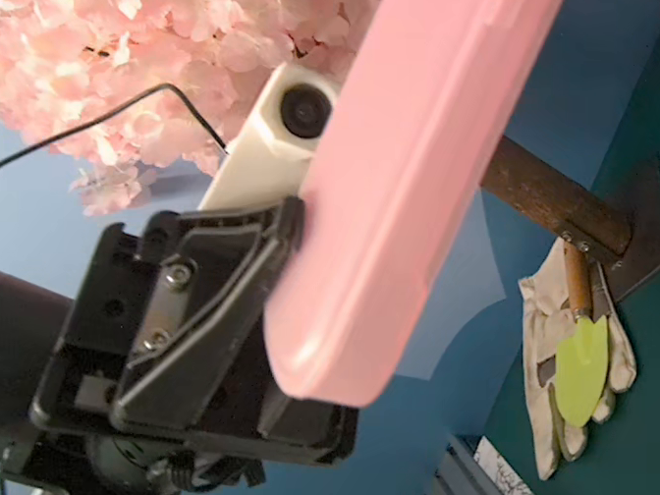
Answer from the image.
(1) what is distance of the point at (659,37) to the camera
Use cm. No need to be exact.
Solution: Measured from the camera, the point at (659,37) is 74 cm away.
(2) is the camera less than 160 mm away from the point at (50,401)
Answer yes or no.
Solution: no
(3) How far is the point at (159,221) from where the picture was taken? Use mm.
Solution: In camera coordinates, the point at (159,221) has a depth of 263 mm.
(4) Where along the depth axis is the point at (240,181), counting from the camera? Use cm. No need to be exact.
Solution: The z-distance from the camera to the point at (240,181) is 26 cm.
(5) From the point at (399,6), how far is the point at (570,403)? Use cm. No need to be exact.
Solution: The segment joining the point at (399,6) and the point at (570,403) has a length of 51 cm.
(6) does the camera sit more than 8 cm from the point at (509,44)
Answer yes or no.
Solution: yes
